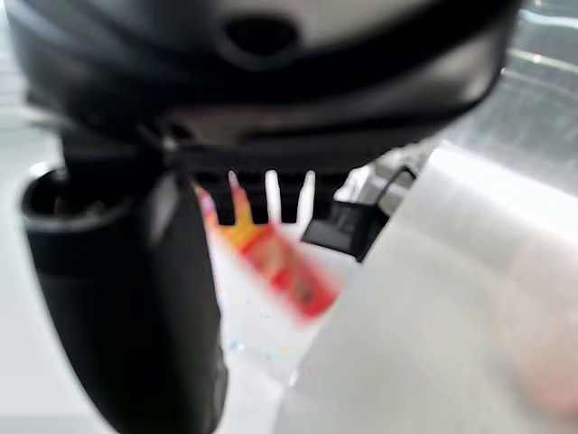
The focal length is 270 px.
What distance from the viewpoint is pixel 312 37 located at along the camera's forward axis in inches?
1.63

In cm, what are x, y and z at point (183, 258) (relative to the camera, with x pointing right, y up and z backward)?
(-2.5, -0.8, -6.6)

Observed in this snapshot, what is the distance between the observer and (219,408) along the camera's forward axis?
8.7 centimetres

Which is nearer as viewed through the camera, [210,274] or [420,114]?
[420,114]

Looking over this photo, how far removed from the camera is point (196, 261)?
2.78 inches

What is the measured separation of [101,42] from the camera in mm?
41

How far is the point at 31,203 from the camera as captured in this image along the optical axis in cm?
4.8

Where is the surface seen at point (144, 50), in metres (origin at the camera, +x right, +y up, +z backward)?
(-0.022, 0.026, -0.041)

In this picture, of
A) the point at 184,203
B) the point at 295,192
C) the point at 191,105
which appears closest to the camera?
the point at 191,105

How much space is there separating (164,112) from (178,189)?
0.066ft

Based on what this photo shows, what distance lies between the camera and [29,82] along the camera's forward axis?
4.6 centimetres

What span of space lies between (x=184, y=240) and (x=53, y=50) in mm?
41

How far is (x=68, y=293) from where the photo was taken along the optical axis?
49mm

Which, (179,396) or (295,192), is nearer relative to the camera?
(179,396)

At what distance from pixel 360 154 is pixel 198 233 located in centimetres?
4.5

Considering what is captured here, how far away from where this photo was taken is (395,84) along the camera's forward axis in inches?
1.82

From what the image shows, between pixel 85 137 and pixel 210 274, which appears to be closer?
pixel 85 137

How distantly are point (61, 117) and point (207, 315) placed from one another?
54mm

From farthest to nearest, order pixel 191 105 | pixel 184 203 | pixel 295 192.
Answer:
pixel 295 192 → pixel 184 203 → pixel 191 105

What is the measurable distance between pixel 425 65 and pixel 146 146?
51 mm

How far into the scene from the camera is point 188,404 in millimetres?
69

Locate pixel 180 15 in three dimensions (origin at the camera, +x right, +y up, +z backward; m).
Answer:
(-0.015, 0.030, -0.039)
